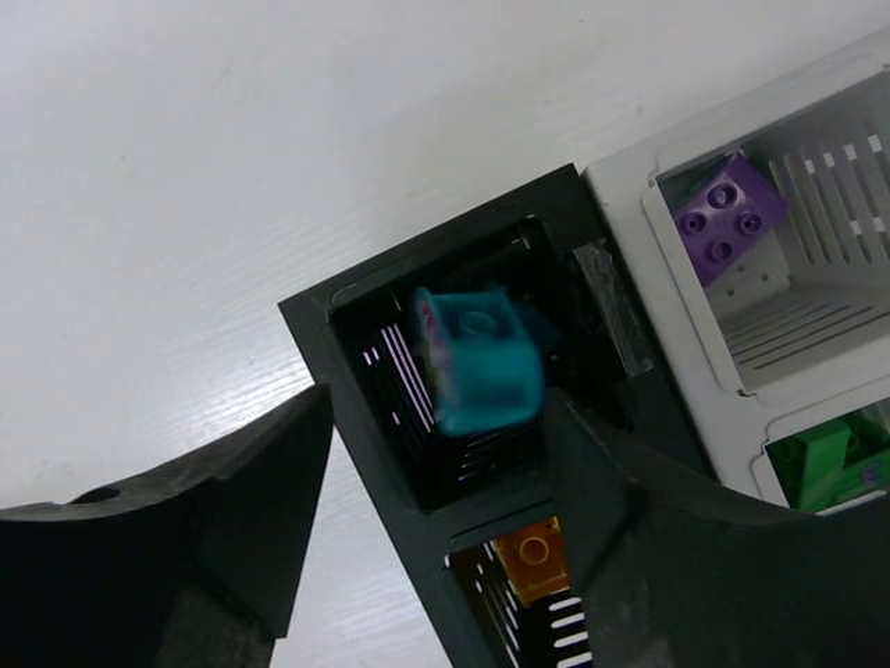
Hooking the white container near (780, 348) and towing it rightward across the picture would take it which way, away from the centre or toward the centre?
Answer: Away from the centre
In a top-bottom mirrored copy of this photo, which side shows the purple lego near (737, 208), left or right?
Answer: Right
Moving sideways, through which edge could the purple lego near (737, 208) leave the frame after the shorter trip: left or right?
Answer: Right
